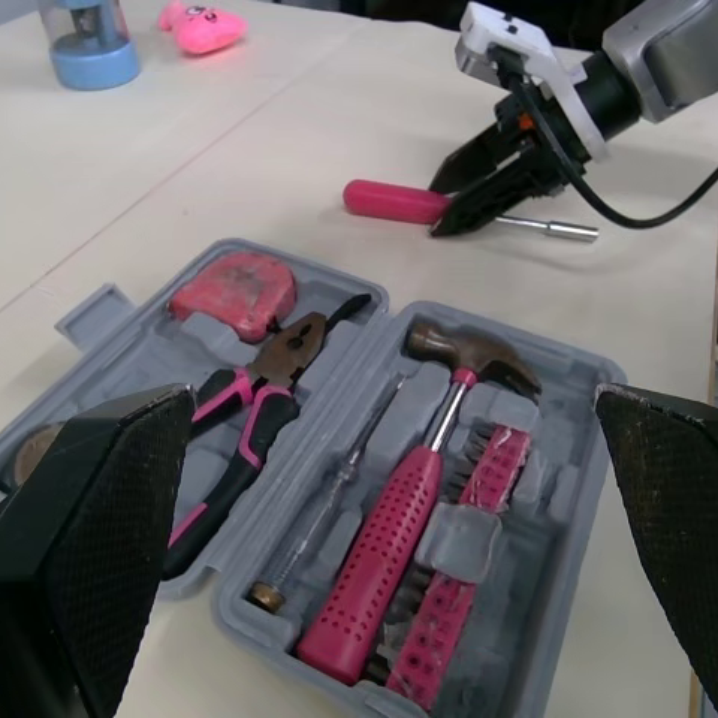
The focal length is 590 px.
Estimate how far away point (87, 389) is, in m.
0.293
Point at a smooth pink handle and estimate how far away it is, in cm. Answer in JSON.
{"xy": [335, 646], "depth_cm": 20.5}
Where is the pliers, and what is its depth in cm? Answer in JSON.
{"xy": [262, 385], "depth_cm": 29.8}
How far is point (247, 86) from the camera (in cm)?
57.7
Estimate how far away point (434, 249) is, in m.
0.396
